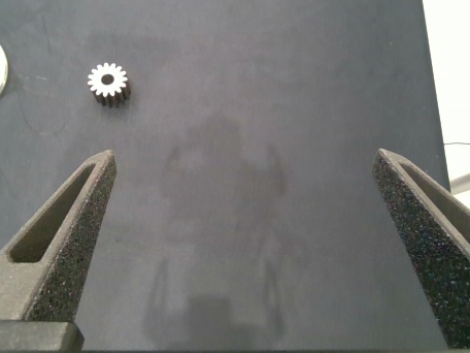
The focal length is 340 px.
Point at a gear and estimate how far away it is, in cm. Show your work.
Position in the image: (109, 82)
Endpoints: (102, 65), (116, 106)
Size in pixels = √((116 - 102)² + (106 - 65)²) = 43 px
Actual size ≈ 4.7 cm
Depth = focal length · actual size / size in pixels = 340 · 4.7 / 43 = 37.2 cm
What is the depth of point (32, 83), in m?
0.388
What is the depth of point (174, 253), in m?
0.343
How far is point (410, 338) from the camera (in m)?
0.334
